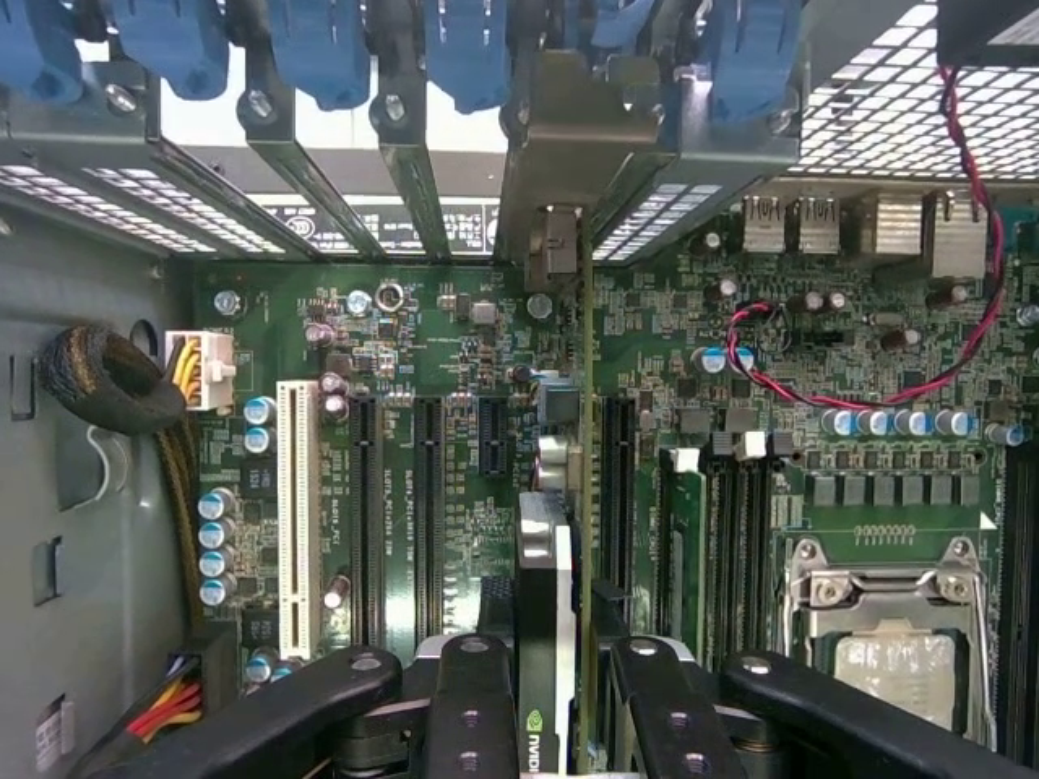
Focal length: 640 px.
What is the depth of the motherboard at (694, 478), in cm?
21.7
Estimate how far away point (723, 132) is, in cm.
10.1
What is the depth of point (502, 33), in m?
0.09
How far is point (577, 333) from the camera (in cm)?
21.1
